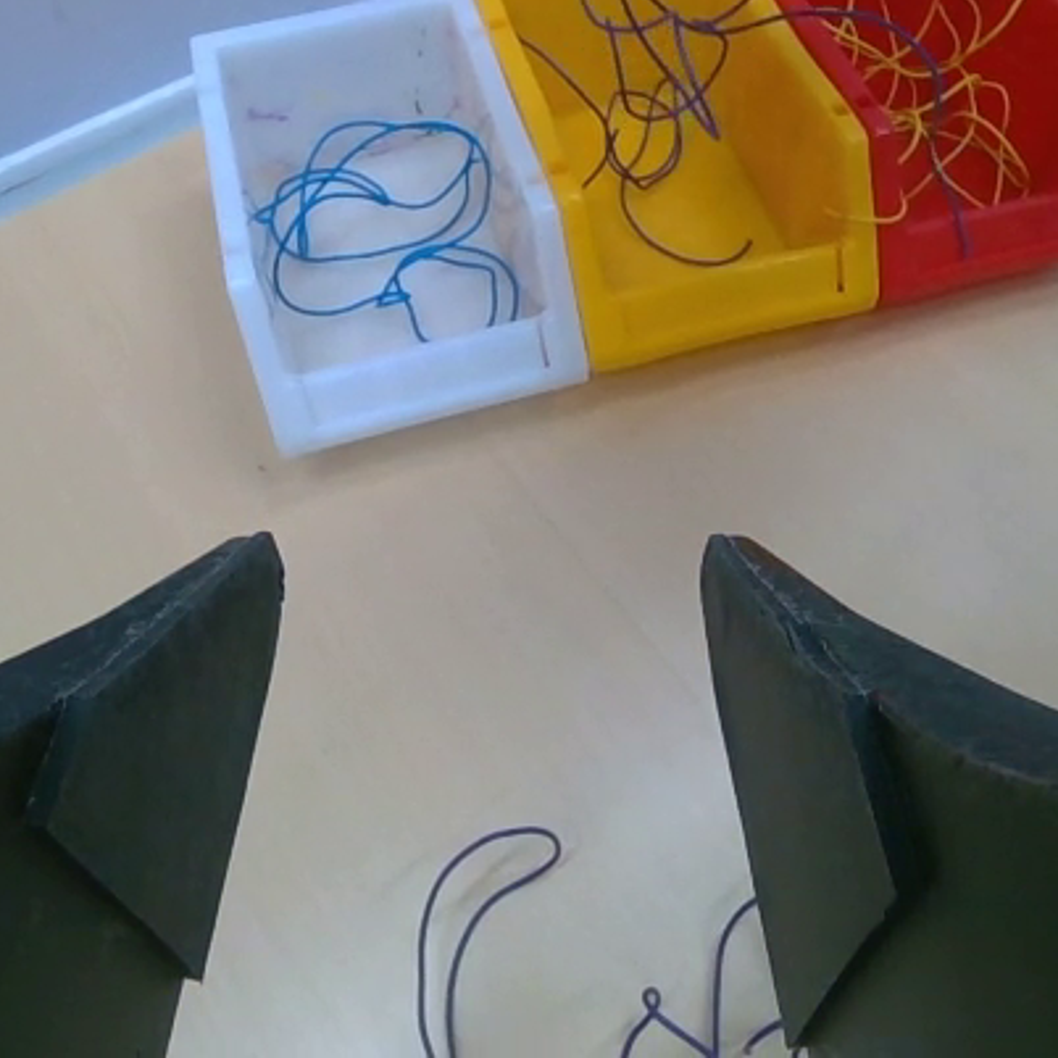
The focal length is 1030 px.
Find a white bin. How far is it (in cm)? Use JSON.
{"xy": [401, 59], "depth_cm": 45.2}
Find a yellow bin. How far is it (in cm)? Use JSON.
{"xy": [780, 188], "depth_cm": 44.3}
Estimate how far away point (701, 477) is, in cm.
40.3
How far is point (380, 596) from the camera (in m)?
0.381
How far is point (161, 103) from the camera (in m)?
0.530
